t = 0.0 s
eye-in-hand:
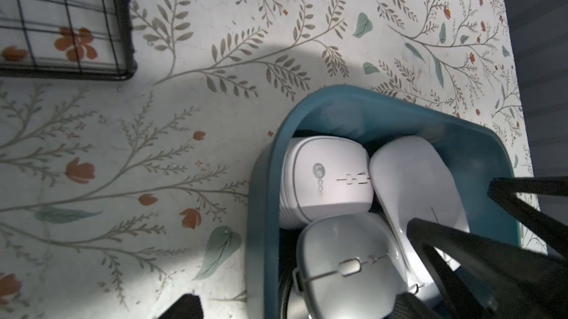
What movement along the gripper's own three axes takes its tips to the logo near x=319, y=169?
0.6 in to the right / 1.1 in up / 2.5 in forward
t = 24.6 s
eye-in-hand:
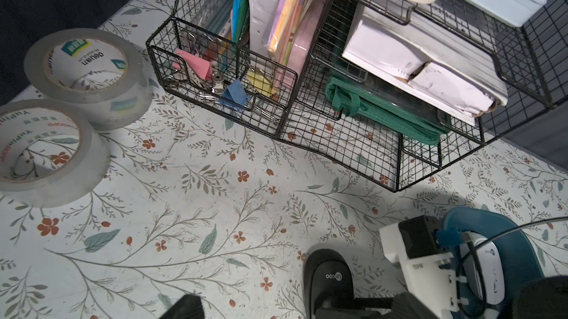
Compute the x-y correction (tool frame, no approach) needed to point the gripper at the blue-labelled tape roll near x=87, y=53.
10.7 in to the left / 3.5 in up
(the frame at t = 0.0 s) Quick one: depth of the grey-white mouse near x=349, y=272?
4.8 in
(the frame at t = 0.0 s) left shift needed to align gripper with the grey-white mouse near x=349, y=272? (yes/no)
no
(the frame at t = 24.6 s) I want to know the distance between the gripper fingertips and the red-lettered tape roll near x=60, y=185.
10.6 in
